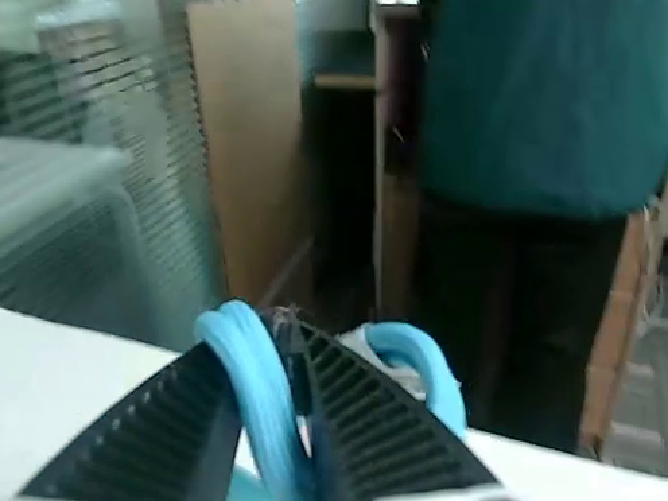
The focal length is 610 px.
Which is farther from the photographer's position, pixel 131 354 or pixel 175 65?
pixel 175 65

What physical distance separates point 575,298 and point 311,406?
1.01 metres

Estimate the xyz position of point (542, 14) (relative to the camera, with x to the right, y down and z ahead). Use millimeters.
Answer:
(264, -301, 784)

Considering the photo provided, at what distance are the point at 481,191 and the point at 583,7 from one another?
0.28 m

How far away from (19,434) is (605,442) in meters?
1.34

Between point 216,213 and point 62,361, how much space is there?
0.81m

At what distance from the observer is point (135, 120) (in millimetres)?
1107

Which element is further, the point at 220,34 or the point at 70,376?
the point at 220,34

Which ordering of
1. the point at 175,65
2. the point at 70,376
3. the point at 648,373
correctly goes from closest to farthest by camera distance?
the point at 70,376
the point at 175,65
the point at 648,373

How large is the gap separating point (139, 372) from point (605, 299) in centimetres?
80.3

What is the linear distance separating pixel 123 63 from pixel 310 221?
3.253ft

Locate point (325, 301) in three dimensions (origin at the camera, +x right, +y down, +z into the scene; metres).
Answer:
(-0.031, 0.177, 2.124)

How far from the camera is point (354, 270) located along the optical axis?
2.28 m

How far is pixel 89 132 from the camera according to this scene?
1007 millimetres

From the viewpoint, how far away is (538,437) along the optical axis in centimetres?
120.8

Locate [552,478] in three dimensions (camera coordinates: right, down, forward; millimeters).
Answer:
(167, 174, 475)

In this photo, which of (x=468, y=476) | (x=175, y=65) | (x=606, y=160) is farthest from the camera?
(x=175, y=65)

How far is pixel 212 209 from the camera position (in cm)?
139.3

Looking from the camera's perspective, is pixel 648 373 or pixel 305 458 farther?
pixel 648 373

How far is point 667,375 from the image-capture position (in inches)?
67.69

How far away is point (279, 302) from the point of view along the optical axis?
1.81 meters

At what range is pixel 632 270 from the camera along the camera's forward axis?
1258 millimetres

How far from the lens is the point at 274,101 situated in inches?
63.66
